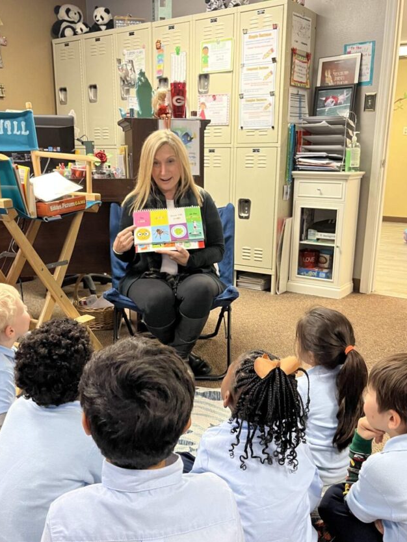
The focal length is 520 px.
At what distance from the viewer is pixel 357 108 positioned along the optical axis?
4.08 meters

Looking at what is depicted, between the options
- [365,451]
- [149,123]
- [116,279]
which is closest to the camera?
[365,451]

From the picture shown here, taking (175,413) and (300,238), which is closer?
(175,413)

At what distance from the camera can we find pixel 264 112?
405 centimetres

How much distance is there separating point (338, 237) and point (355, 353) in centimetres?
269

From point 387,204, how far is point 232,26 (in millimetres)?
5914

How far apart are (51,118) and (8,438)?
2663 mm

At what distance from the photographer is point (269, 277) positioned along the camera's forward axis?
431 centimetres

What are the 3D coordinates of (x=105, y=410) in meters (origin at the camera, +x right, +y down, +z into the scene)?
(-0.14, 0.20, 0.73)

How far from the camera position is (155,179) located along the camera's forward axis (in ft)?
8.24

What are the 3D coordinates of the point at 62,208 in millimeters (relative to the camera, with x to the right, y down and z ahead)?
(-675, -298, 2508)

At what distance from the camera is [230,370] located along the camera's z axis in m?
1.20

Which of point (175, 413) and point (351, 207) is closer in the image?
point (175, 413)

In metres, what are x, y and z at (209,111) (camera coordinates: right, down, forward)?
(0.05, -1.29, 4.34)

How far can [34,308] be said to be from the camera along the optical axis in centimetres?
362

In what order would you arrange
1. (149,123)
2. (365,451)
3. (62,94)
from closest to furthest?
(365,451), (149,123), (62,94)

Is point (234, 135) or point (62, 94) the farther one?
point (62, 94)

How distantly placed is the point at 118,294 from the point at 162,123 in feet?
3.84

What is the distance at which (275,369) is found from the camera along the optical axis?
1095 millimetres

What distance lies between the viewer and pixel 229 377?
3.88ft

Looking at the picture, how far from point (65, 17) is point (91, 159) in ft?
10.8

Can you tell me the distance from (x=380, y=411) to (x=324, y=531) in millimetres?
452

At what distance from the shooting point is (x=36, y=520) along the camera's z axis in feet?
3.54
